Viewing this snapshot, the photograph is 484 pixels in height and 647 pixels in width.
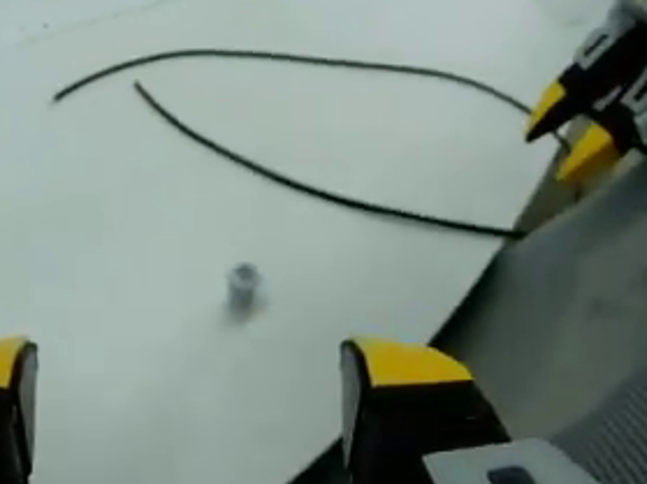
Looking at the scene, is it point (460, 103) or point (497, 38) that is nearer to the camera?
point (460, 103)

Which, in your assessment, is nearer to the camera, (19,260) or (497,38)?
(19,260)

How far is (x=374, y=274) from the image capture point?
396 millimetres

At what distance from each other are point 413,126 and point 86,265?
0.37 metres

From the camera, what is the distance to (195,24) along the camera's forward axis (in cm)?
59.4

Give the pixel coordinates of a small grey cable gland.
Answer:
(240, 283)

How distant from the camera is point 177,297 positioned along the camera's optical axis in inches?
13.38

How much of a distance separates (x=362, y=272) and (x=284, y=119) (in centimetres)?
19.6

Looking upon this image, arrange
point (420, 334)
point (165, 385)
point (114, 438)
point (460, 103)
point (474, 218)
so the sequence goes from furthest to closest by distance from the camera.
point (460, 103), point (474, 218), point (420, 334), point (165, 385), point (114, 438)

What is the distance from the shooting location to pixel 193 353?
1.042ft

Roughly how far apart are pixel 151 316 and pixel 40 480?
0.456 feet

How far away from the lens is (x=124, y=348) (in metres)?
0.30

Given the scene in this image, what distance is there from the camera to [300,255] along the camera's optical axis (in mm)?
391

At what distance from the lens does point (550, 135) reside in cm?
59.1

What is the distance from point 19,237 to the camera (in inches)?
13.00

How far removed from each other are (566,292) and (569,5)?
1034mm

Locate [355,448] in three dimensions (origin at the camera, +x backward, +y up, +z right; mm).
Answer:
(-92, -41, 8)

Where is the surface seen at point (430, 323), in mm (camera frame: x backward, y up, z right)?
(-377, -65, 84)
